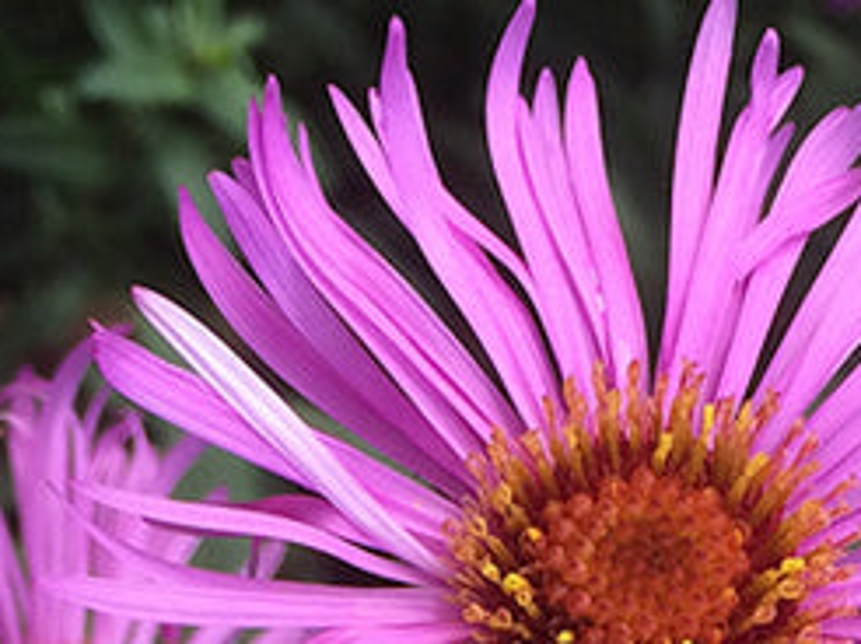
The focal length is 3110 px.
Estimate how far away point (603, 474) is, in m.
0.120
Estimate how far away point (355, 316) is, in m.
0.111
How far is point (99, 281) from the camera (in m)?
0.172
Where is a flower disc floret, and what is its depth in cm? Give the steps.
Location: (649, 561)
Endpoints: (456, 572), (841, 554)
Span in the image = √((841 − 456)² + (572 − 554)²) = 385 px
Actual span ≈ 1.4 cm
Distance = focal length × actual span ÷ span in the image = 3110 × 1.4 ÷ 385 = 11.3 cm
